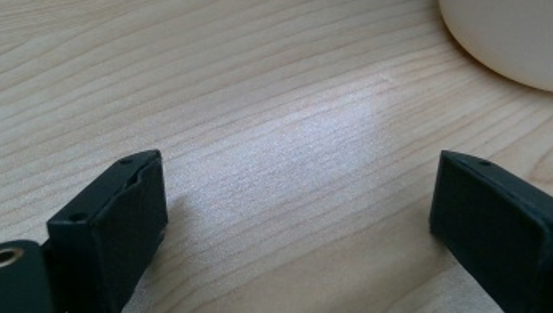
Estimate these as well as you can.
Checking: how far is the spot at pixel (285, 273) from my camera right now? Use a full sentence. The z-distance from the camera to the spot at pixel (285, 273) is 9.8cm.
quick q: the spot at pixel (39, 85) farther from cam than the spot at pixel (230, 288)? yes
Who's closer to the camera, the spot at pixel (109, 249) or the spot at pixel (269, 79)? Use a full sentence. Of the spot at pixel (109, 249) and the spot at pixel (269, 79), the one in front from the camera's view is the spot at pixel (109, 249).
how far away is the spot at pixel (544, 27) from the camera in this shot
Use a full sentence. Judging by eye, the spot at pixel (544, 27) is 11.1cm from the camera.
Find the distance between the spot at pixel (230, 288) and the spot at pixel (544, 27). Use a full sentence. The spot at pixel (230, 288) and the spot at pixel (544, 27) sit about 12.4cm from each other.
